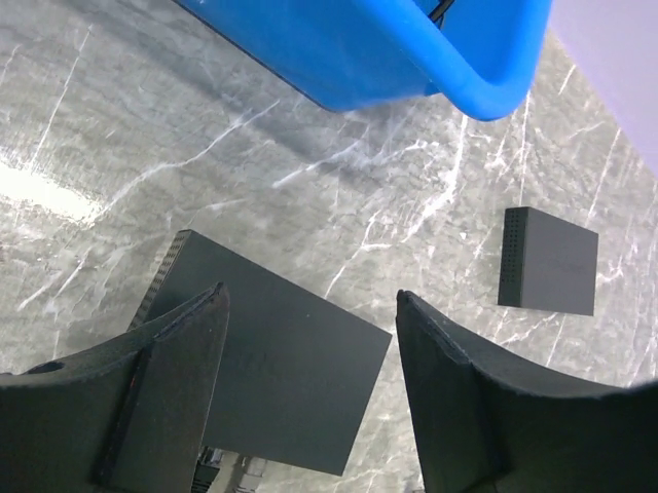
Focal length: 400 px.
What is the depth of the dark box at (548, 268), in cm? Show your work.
Actual span ≈ 9.6 cm
Edge pixels: (545, 309), (553, 217)
Span in pixels = √((553 − 545)² + (309 − 217)²) = 92 px
Distance from the camera = focal length × actual span ÷ span in pixels = 400 × 9.6 ÷ 92 = 41.7 cm
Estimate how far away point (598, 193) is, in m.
0.536
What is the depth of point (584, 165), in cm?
51.3
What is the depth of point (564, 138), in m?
0.483
